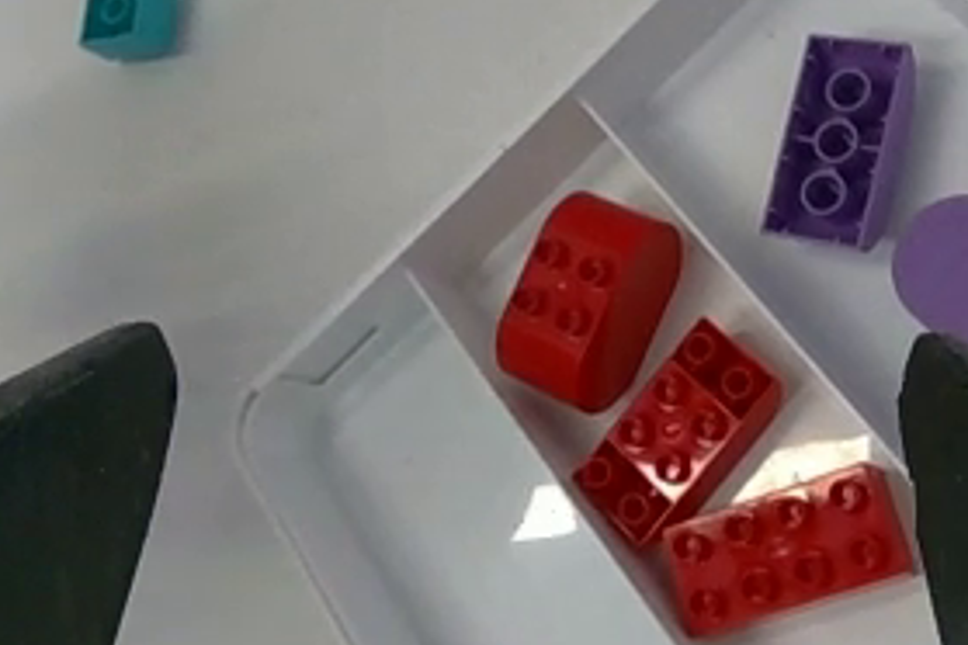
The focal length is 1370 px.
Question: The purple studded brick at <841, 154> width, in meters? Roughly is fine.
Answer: about 0.04 m

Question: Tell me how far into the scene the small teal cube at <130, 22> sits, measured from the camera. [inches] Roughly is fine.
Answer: about 22 in

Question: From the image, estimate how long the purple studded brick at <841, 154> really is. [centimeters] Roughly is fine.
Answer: about 6 cm

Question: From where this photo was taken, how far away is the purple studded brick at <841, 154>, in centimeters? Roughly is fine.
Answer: about 41 cm

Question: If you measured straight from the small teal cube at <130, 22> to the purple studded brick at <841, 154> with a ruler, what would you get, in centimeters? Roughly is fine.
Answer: about 30 cm

